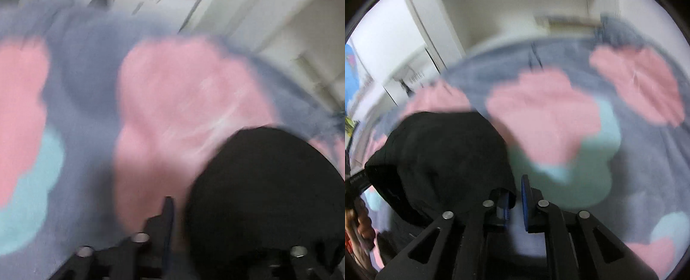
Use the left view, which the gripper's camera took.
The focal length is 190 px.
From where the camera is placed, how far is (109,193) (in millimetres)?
134

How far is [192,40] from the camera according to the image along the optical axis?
229mm

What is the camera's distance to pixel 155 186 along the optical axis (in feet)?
0.491

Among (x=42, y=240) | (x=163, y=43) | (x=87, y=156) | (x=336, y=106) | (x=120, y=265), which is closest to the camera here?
(x=120, y=265)

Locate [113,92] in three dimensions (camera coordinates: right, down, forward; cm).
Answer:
(-5.8, -4.6, 17.0)

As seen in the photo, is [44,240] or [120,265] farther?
[44,240]

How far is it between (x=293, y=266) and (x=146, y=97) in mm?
175

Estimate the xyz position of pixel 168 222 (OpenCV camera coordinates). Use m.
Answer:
(-0.003, 0.043, 0.092)

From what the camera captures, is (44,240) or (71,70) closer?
(44,240)

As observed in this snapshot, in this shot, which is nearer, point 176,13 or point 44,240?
point 44,240

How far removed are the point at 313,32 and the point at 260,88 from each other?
19.94 inches

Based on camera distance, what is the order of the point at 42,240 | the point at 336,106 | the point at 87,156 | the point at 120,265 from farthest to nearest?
the point at 336,106 > the point at 87,156 > the point at 42,240 > the point at 120,265

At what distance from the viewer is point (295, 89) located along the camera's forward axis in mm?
339

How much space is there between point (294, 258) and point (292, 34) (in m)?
0.680

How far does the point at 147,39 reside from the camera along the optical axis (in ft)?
0.645

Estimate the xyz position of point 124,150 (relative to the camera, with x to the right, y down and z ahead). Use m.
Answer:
(-0.041, 0.009, 0.154)

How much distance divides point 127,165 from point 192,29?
0.219 m

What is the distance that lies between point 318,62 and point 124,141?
786mm

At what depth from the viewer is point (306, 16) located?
1.294ft

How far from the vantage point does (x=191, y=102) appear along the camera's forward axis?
198 millimetres

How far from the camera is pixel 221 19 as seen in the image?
0.320m

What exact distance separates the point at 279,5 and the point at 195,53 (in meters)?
0.238

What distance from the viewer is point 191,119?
19.1cm
